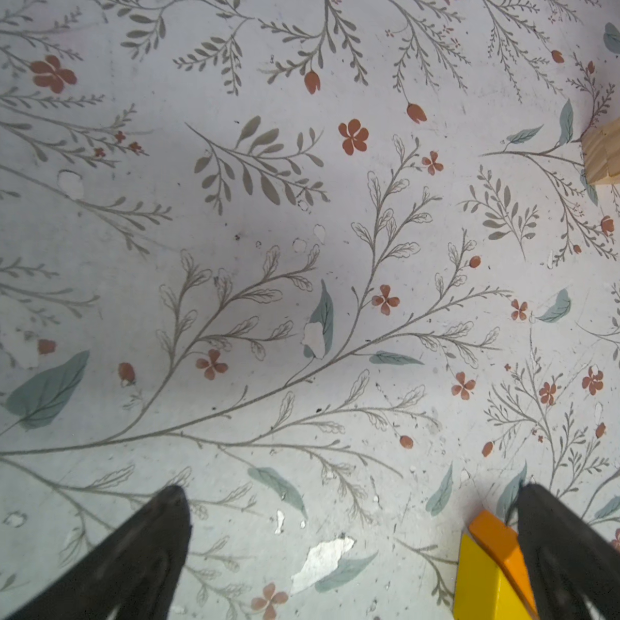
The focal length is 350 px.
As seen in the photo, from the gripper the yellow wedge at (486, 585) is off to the right.
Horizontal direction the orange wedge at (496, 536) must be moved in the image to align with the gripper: left.
